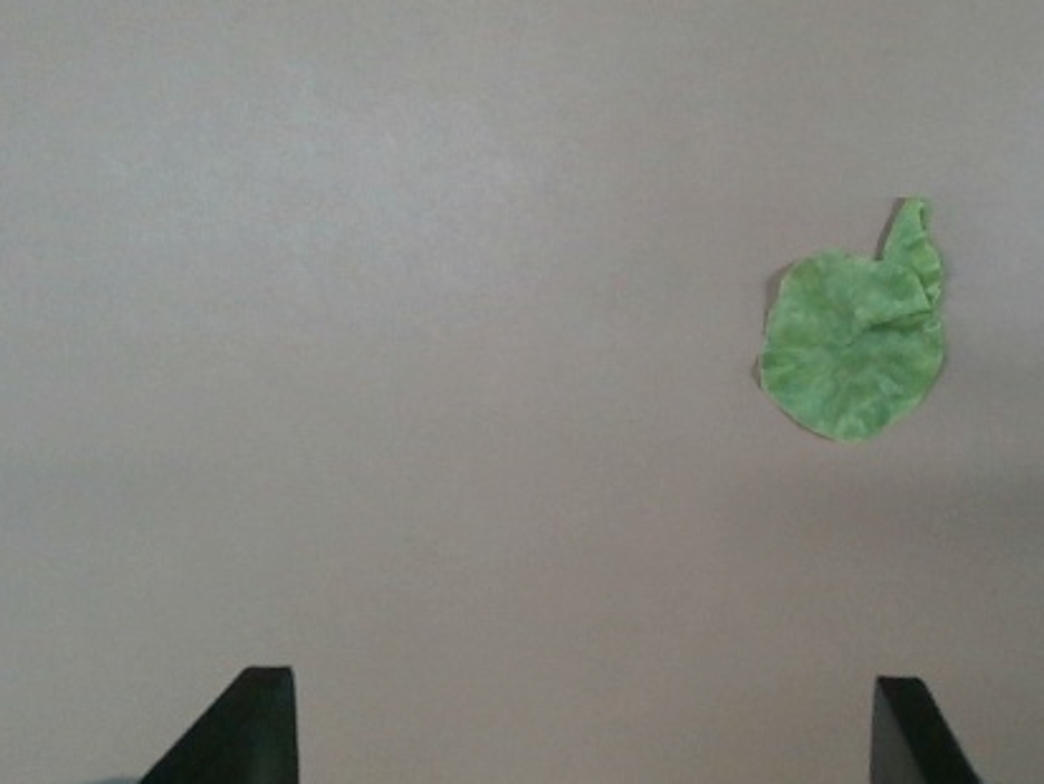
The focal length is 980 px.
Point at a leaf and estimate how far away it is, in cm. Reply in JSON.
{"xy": [855, 330], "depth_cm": 58.8}
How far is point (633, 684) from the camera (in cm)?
61.8
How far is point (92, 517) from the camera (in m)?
0.613
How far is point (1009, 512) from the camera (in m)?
0.605
